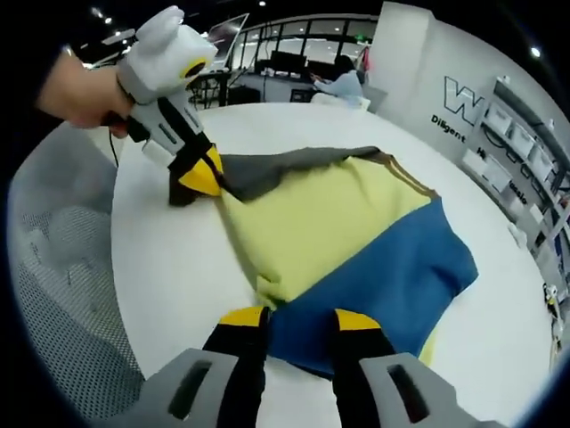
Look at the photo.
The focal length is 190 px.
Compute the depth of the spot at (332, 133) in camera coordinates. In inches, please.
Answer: Maybe 16.9 inches.
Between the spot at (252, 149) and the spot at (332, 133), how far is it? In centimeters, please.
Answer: Straight line: 23.6 centimeters.
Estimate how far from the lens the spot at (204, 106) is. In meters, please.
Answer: Its depth is about 2.725 meters.
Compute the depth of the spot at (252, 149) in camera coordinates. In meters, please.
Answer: Around 0.296 meters.
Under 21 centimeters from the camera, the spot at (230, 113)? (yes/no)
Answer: no
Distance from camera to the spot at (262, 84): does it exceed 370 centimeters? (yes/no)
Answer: no
